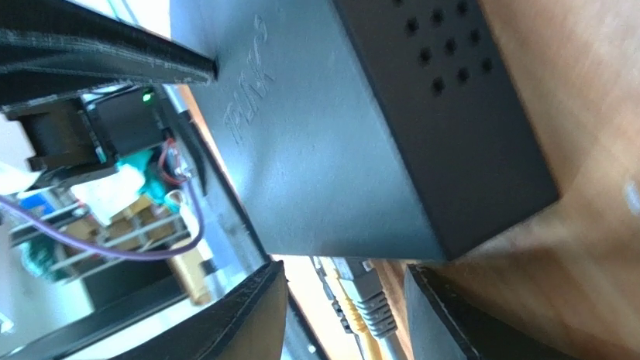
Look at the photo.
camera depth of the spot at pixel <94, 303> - 471 centimeters.
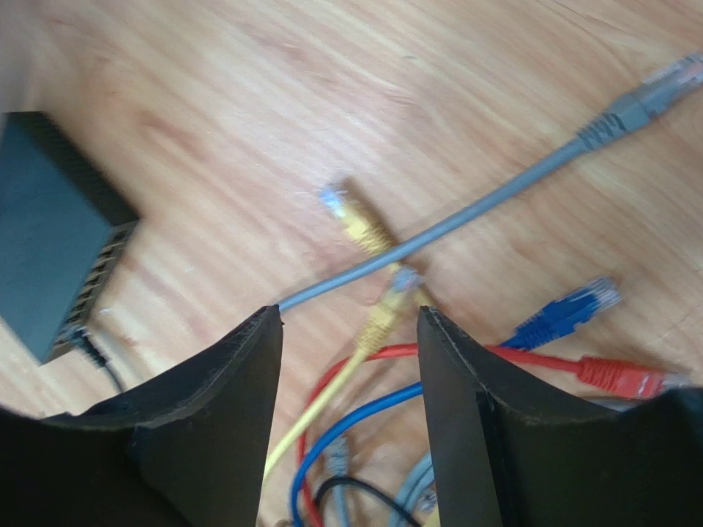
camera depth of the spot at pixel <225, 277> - 28 centimeters.
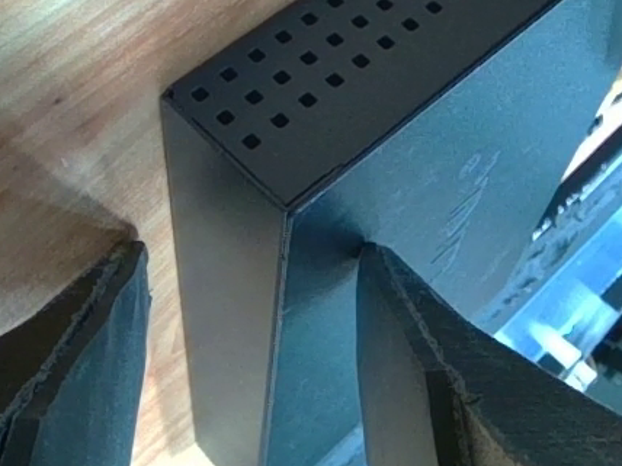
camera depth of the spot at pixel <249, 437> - 19 centimeters.
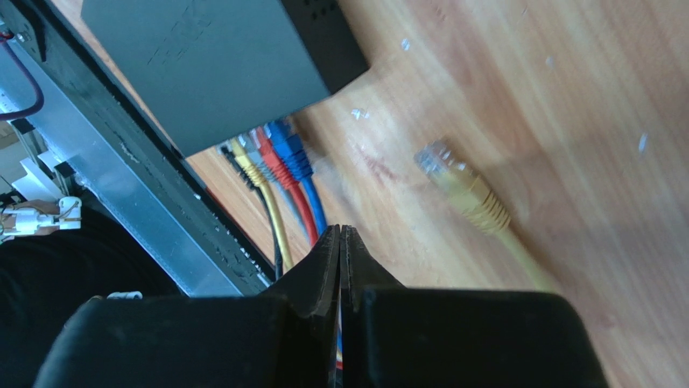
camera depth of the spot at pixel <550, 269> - 14 centimeters.
